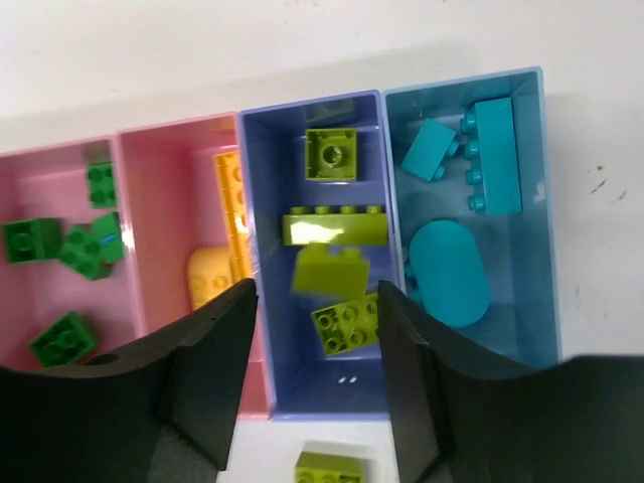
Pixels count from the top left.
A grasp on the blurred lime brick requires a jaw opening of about 2.2cm.
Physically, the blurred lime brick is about 3.5cm in length.
